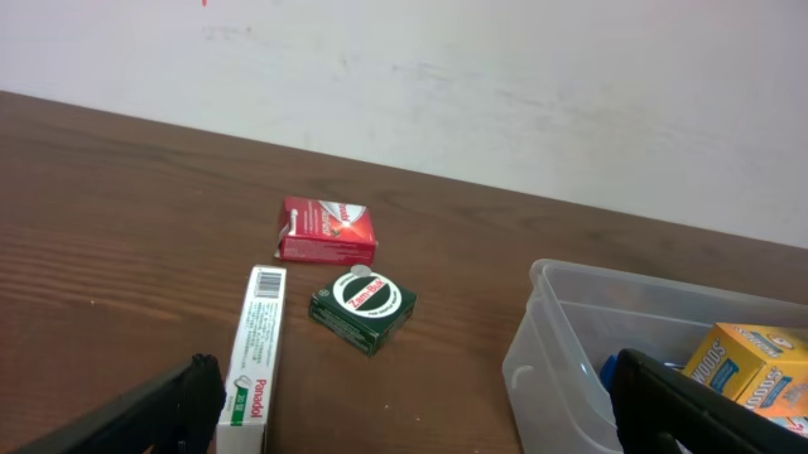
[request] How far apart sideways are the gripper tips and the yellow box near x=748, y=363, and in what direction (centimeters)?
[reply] 24.0 centimeters to the right
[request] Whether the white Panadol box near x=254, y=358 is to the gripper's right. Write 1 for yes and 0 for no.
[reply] 0
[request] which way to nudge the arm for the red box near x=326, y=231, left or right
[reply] left
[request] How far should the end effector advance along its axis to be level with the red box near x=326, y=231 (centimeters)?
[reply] ~27.2 centimeters
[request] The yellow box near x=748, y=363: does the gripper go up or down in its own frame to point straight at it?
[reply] down
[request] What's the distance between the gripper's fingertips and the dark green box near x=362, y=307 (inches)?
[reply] ~9.0 inches
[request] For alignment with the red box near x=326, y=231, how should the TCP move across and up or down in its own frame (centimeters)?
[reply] 7.6 centimeters to the left; 9.9 centimeters down
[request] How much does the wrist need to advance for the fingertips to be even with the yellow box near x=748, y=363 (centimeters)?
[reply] ~14.4 centimeters
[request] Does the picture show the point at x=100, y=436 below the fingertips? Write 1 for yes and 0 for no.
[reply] 1
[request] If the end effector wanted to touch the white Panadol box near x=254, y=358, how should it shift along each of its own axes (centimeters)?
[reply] 8.4 centimeters to the left; 9.2 centimeters down; 10.1 centimeters forward
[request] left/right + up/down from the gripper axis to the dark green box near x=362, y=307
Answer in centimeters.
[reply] 3.4 centimeters to the left; 12.3 centimeters down
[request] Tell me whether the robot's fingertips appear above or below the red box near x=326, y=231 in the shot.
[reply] below
